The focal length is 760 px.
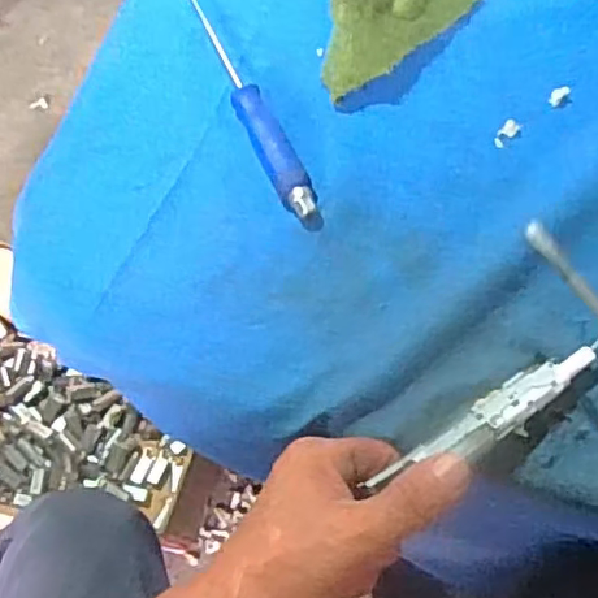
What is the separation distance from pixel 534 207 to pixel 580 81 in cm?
10.0

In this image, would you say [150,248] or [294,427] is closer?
[294,427]

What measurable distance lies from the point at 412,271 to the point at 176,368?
136 mm

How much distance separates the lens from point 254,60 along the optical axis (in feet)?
1.544

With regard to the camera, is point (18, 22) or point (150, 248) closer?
point (150, 248)

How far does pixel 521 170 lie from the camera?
0.432m

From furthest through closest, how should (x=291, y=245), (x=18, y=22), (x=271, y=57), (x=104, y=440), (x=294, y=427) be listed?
(x=18, y=22) → (x=104, y=440) → (x=271, y=57) → (x=291, y=245) → (x=294, y=427)

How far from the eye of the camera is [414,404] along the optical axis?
37.9 centimetres

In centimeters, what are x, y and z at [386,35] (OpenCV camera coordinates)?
(5.2, -15.6, 45.2)

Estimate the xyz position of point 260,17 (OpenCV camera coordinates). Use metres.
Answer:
(-0.025, -0.181, 0.487)

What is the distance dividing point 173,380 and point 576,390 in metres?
0.202

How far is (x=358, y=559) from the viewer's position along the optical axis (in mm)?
315

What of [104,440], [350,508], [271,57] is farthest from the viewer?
[104,440]

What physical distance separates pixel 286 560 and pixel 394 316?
143 mm

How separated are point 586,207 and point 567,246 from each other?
29mm

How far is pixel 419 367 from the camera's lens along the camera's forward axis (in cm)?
38.8

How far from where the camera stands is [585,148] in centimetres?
44.0

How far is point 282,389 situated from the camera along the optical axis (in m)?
0.388

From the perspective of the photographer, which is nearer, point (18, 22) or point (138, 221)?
point (138, 221)

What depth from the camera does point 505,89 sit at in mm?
458

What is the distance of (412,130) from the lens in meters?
0.447

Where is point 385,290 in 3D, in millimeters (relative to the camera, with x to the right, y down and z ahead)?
(46, -5, 406)

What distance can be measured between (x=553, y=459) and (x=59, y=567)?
0.318m
